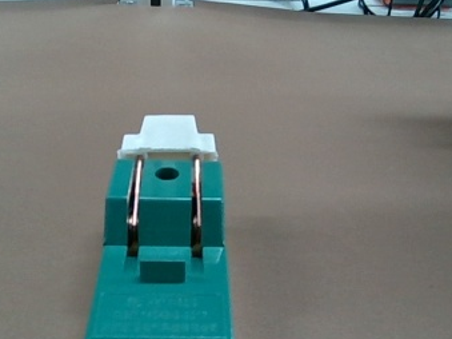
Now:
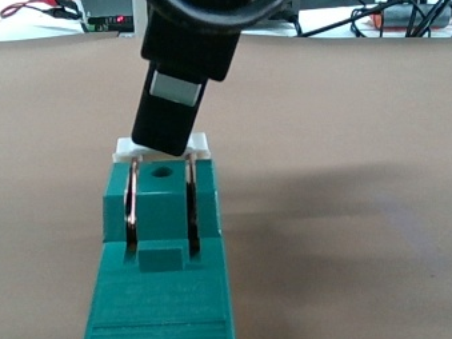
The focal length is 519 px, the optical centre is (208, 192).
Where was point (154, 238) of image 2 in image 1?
[156, 244]
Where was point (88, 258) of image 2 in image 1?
[84, 252]
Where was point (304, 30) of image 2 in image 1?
[311, 4]
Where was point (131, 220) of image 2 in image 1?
[133, 222]
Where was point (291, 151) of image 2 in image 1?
[294, 141]
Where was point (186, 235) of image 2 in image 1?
[188, 242]
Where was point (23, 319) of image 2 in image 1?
[17, 317]
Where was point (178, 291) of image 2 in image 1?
[178, 306]
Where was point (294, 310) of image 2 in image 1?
[292, 318]
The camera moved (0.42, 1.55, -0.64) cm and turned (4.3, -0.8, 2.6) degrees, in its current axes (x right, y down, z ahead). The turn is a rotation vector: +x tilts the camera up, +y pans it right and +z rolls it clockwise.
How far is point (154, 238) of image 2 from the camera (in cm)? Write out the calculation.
Match in image 1: (156, 244)
Lens distortion: small
Corrected for the turn = (156, 244) rotated by (-4.3, 0.8, -2.6) degrees = (166, 286)
Disparity in y = 286 - 238 = 48 px
Pixels from centre = 286 - 192 = 94 px
Depth = (focal length * move down - pixels from centre * move ahead) / disparity = (519 * 1.55 - 94 * (-0.64)) / 48 = (804.45 - (-60.16)) / 48 = 864.61 / 48 = 18.0 cm
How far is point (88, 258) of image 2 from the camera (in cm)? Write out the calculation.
Match in image 1: (84, 252)
Lens distortion: small
Corrected for the turn = (84, 252) rotated by (-4.3, 0.8, -2.6) degrees = (94, 297)
Disparity in y = 297 - 258 = 39 px
Pixels from centre = 297 - 192 = 105 px
Depth = (focal length * move down - pixels from centre * move ahead) / disparity = (519 * 1.55 - 105 * (-0.64)) / 39 = (804.45 - (-67.2)) / 39 = 871.65 / 39 = 22.3 cm
